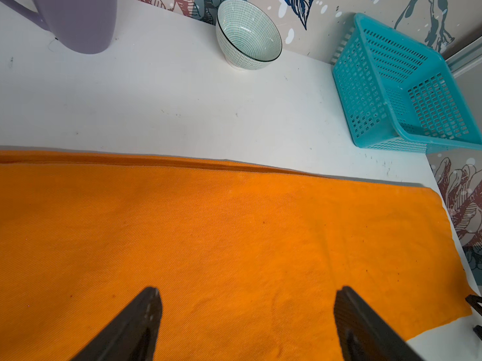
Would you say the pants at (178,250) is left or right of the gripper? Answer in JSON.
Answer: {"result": "left"}
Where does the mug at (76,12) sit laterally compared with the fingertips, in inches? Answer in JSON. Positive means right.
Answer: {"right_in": -7}
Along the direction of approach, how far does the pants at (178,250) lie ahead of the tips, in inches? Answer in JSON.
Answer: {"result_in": 4}
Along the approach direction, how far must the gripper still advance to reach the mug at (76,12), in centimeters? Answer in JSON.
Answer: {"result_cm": 20}
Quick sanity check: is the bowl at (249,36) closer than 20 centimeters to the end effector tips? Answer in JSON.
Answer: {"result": false}
